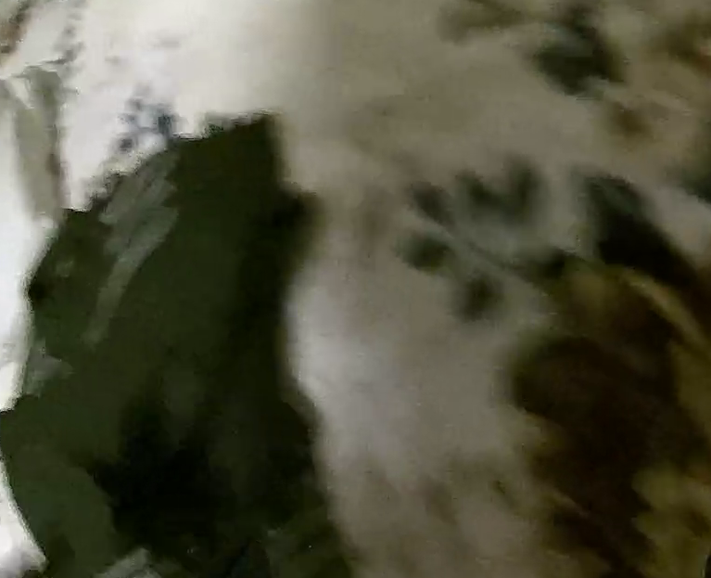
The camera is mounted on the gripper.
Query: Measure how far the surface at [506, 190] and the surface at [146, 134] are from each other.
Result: approx. 309 millimeters
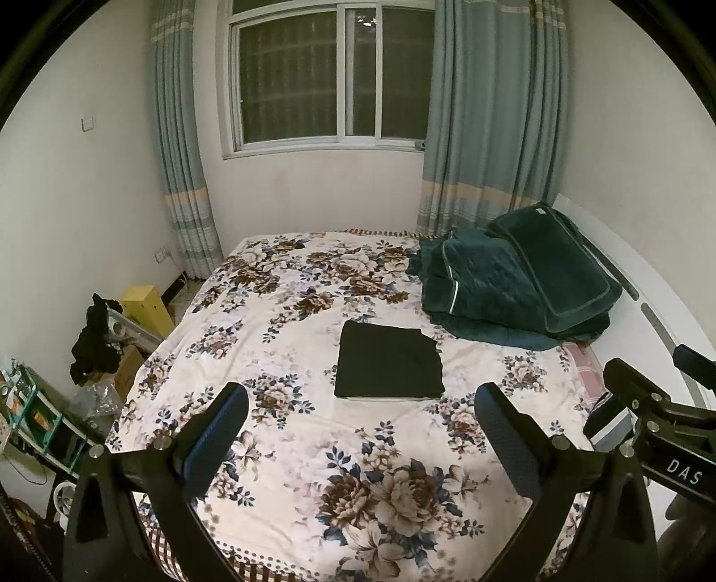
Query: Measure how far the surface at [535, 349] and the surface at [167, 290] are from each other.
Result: approx. 2681 millimeters
